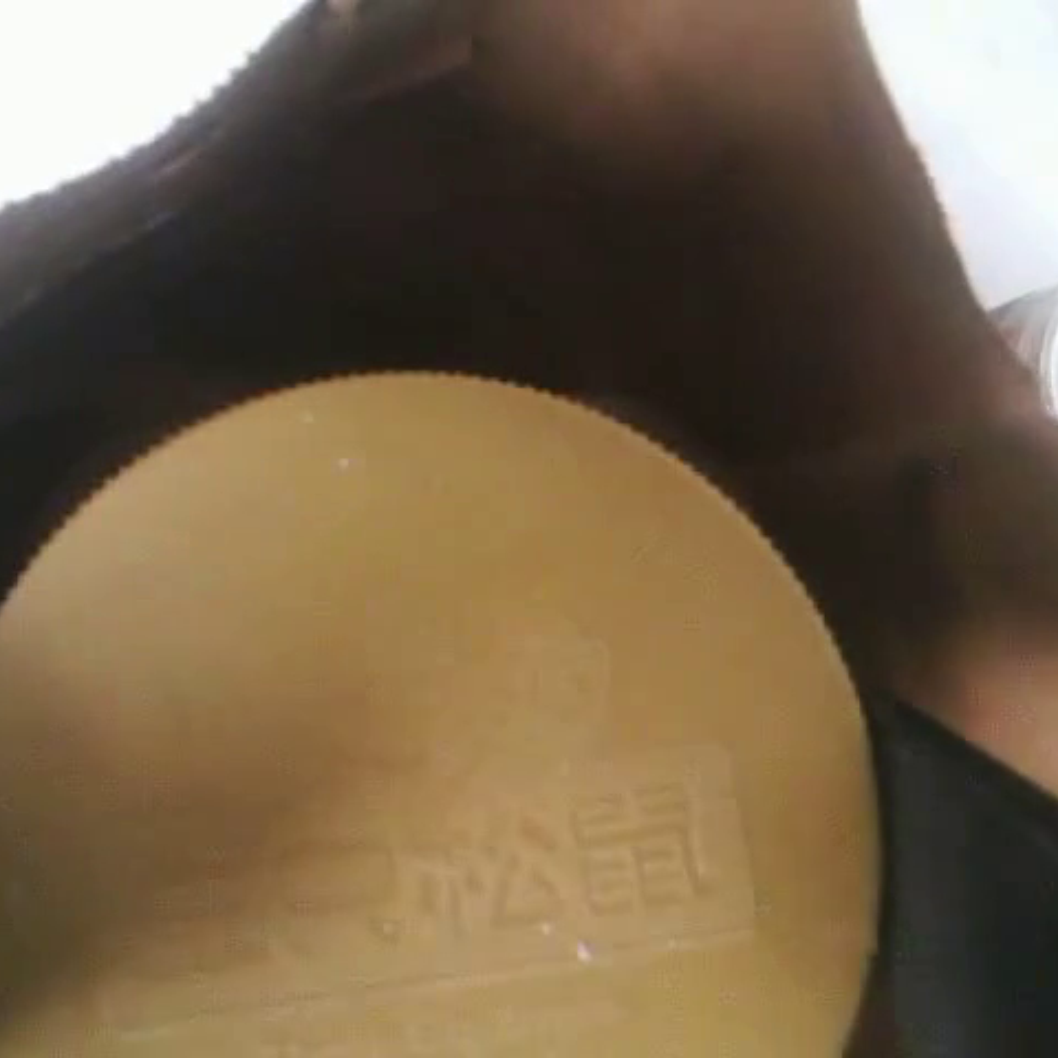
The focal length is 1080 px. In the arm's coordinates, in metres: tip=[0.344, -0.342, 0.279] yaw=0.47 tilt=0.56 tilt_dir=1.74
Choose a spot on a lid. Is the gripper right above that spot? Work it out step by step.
Lid: pixel (402, 728)
Where the gripper would land: (413, 769)
Error right in the image ≈ -0.005 m
Error up in the image ≈ 0.006 m
Image right, in the arm's axes = (cos(yaw), sin(yaw)) = (cos(0.47), sin(0.47)) = (0.892, 0.453)
Image up, in the arm's axes = (-sin(yaw), cos(yaw)) = (-0.453, 0.892)
Move = error right × image right + error up × image up = -0.005 × (0.892, 0.453) + 0.006 × (-0.453, 0.892) = (-0.007, 0.003) m
New position = tip + move = (0.344, -0.342) + (-0.007, 0.003) = (0.337, -0.339) m
Length of the move = √((-0.007)² + 0.003²) = 0.008 m
Lined up (within 0.02 m)? 0.008 < 0.02, so yes
